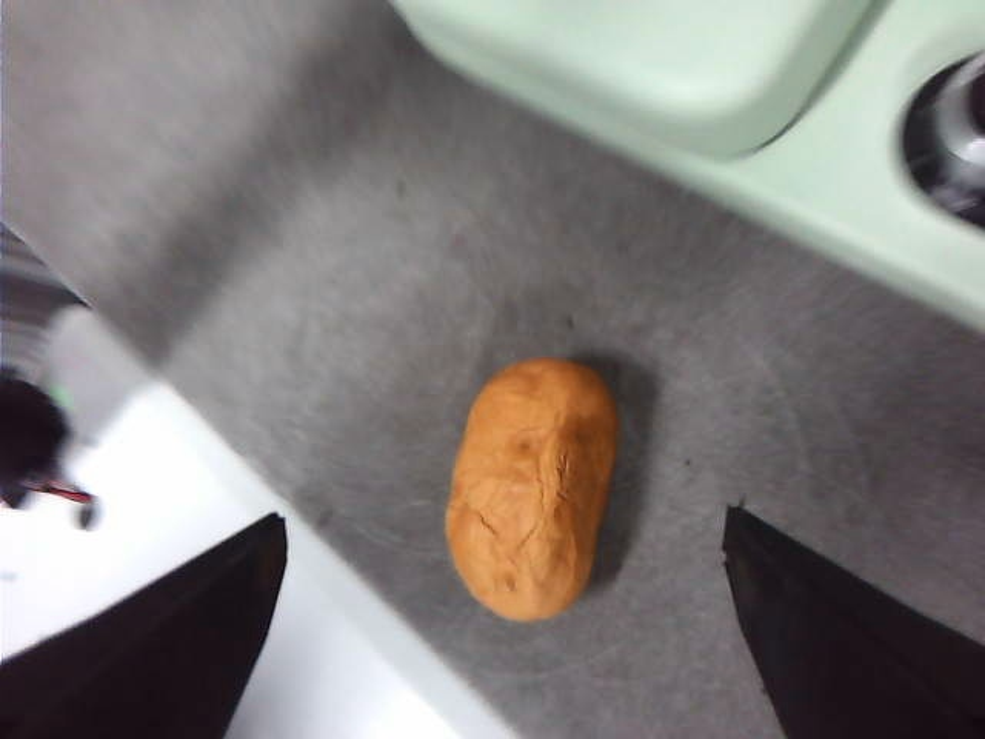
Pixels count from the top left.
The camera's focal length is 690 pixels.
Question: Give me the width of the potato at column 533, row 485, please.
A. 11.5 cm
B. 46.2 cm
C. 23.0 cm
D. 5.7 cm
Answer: D

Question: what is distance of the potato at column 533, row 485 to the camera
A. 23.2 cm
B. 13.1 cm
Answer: A

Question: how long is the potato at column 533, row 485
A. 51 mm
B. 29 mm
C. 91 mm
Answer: C

